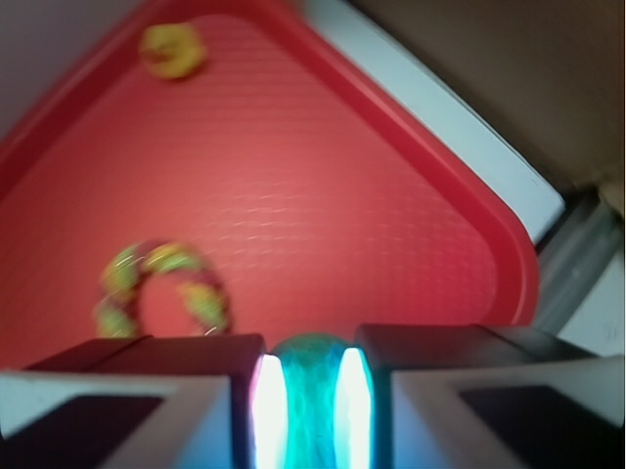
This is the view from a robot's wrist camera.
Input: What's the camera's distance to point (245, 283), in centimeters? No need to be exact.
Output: Around 19 cm
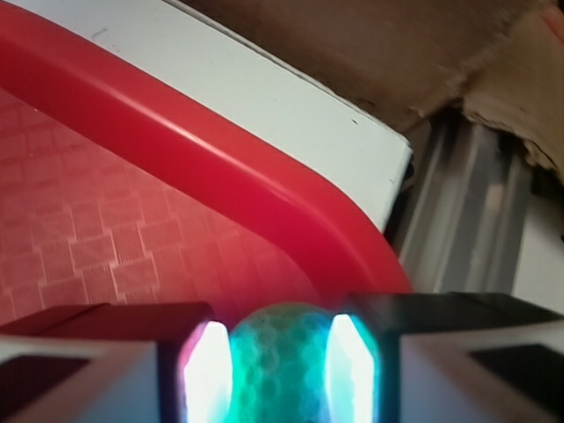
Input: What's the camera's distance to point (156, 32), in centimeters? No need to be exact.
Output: Around 10 cm
